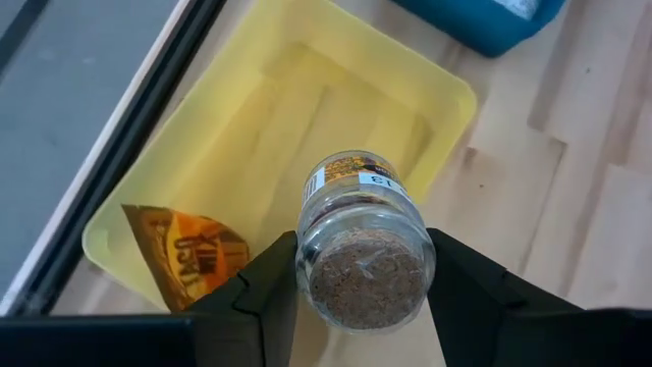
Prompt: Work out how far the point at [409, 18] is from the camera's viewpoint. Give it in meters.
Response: The point at [409, 18] appears at a camera distance of 0.330 m.

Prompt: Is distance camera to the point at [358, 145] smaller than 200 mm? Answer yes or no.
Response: no

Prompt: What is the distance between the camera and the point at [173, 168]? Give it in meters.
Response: The distance between the lens and the point at [173, 168] is 0.300 m.

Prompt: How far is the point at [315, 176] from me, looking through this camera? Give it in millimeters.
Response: In camera coordinates, the point at [315, 176] has a depth of 118 mm.

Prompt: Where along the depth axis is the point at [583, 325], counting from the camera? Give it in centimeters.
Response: The distance from the camera to the point at [583, 325] is 4.4 cm.

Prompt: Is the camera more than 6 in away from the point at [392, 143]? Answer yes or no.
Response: yes

